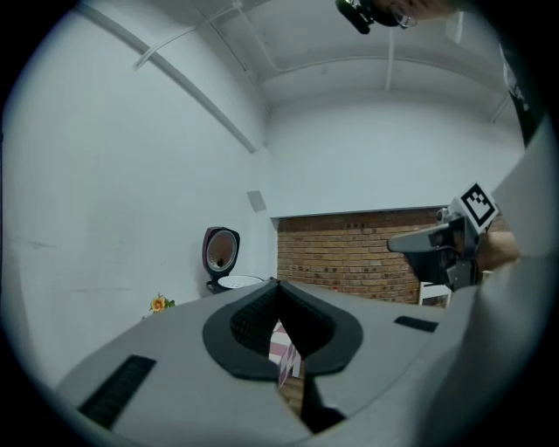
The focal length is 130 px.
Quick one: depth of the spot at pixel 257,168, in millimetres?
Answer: 1293 mm
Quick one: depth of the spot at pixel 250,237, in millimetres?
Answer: 1253 mm
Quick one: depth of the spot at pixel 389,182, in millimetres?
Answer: 955 mm
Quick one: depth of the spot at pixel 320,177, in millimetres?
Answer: 1197 mm
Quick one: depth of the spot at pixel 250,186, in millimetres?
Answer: 1262 mm
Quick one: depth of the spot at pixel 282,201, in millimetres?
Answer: 1300 mm
